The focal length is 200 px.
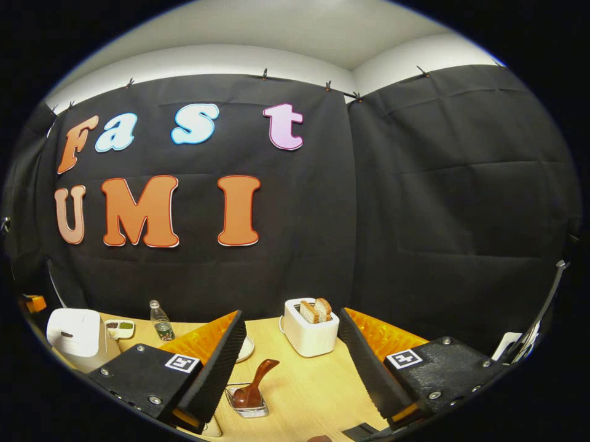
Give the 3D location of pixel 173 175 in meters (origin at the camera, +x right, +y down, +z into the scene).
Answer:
(-0.466, -0.203, 0.634)

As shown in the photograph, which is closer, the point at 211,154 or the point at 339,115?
the point at 211,154

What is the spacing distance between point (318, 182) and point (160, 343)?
3.257 feet

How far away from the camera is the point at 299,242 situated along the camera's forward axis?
0.83 m

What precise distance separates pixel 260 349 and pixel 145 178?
0.82m

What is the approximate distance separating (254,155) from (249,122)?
0.18 metres

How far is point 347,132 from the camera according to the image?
36.43 inches

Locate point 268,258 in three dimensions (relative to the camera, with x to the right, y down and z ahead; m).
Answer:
(-0.109, 0.175, 0.785)

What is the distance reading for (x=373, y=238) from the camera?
797 millimetres

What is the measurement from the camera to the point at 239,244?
0.74 meters

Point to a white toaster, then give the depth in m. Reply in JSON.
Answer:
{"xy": [311, 331], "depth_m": 0.443}

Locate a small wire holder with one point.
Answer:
[252,414]

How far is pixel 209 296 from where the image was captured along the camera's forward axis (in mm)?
706

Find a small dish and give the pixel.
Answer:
(120,328)

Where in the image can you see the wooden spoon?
(252,390)

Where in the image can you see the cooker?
(75, 331)

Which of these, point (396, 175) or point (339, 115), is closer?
point (396, 175)

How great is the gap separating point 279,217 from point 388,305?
621mm

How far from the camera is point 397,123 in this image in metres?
0.70

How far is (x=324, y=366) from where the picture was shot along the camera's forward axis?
0.41m

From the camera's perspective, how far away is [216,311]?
0.71 meters
